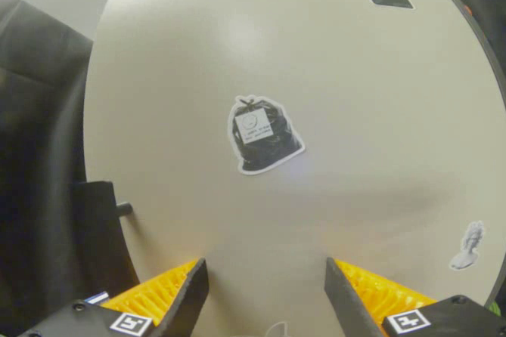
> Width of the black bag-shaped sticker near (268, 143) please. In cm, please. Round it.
4 centimetres or so.
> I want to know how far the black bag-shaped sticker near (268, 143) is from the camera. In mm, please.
Its depth is about 143 millimetres.
